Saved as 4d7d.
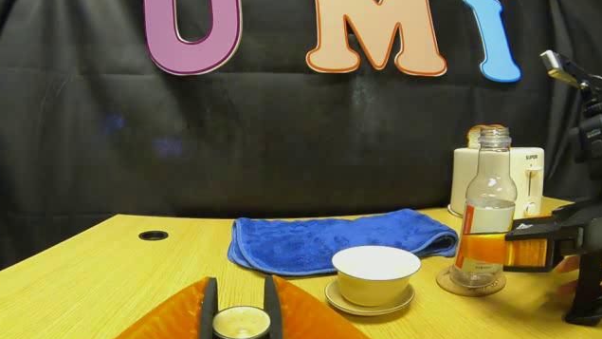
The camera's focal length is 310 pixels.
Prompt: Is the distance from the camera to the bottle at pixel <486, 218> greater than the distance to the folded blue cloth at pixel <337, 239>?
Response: no

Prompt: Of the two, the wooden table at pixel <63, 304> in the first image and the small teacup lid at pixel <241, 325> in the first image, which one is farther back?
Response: wooden table

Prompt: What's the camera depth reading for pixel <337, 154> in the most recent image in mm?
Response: 631

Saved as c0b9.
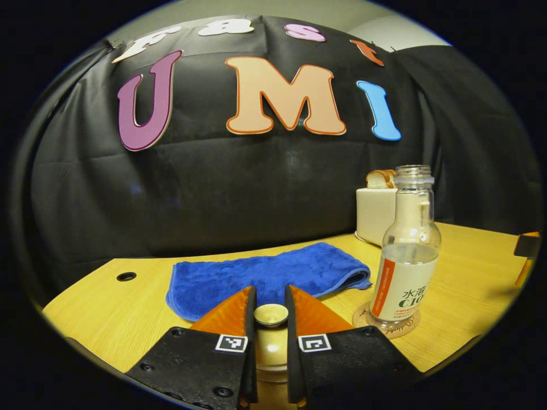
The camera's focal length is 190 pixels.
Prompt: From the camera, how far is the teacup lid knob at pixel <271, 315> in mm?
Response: 113

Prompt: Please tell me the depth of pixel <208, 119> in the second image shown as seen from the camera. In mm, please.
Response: 394

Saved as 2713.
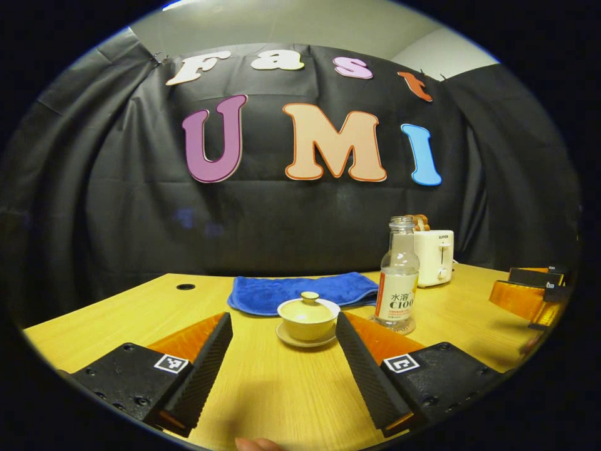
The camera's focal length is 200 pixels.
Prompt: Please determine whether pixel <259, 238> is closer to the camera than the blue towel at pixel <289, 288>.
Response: no

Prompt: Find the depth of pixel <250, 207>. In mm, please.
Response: 592

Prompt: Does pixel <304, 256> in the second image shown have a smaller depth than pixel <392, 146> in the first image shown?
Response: yes

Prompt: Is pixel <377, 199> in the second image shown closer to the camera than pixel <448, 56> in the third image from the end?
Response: yes

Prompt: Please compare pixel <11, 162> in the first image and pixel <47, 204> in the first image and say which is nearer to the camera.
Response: pixel <11, 162> in the first image

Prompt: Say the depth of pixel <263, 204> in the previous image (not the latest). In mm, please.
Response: 466

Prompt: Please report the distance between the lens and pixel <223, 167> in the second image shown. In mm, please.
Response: 426

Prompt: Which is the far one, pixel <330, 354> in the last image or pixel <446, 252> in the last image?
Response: pixel <446, 252> in the last image

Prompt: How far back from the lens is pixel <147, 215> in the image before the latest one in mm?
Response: 405

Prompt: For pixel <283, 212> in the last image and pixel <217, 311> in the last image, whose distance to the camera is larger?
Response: pixel <283, 212> in the last image

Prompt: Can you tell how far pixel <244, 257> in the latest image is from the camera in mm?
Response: 609

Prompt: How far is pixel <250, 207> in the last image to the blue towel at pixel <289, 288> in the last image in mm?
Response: 313

